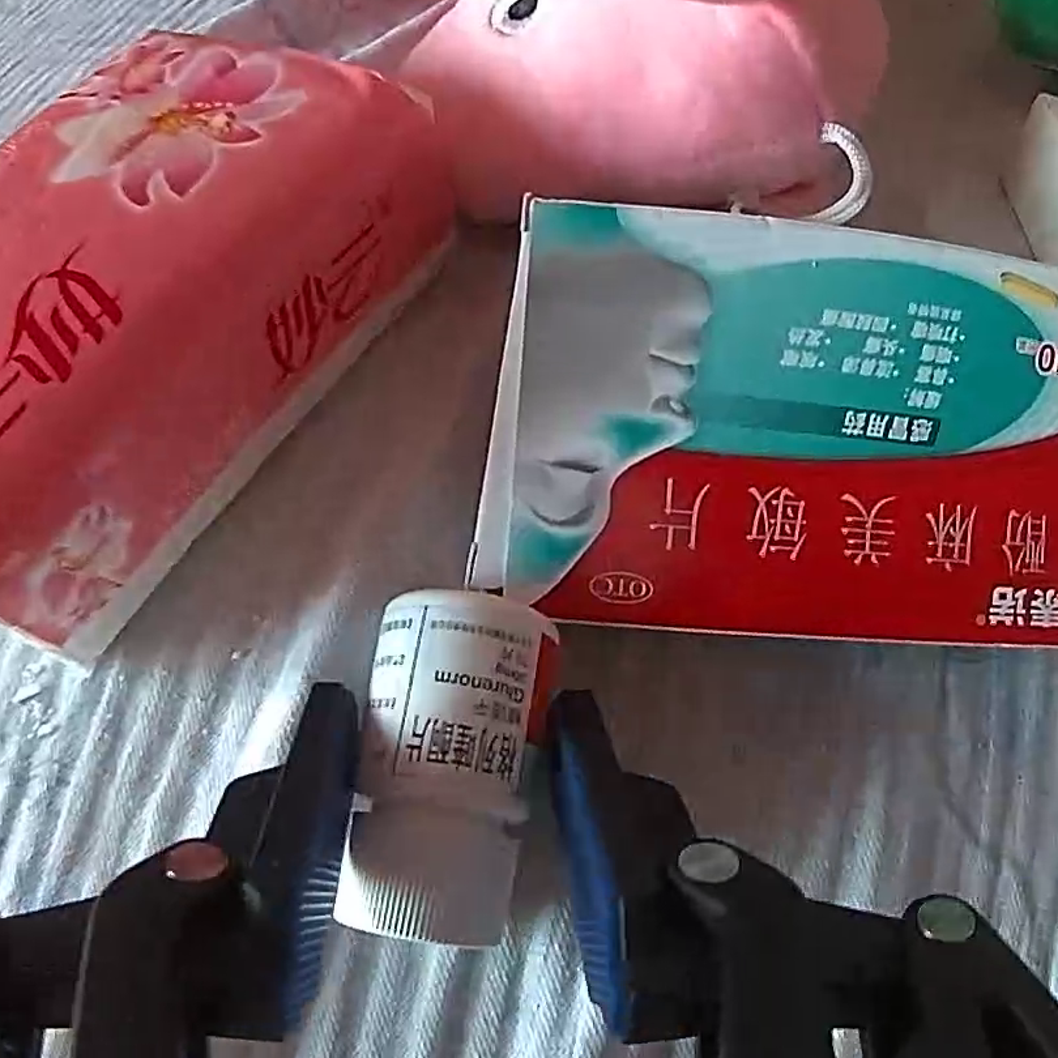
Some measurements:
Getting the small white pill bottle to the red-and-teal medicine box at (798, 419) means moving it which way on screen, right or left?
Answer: right
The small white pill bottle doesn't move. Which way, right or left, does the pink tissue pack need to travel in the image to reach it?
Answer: right
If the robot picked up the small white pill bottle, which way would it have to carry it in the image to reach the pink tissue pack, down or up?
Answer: up
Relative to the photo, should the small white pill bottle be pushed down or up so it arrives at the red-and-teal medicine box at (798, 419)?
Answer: up
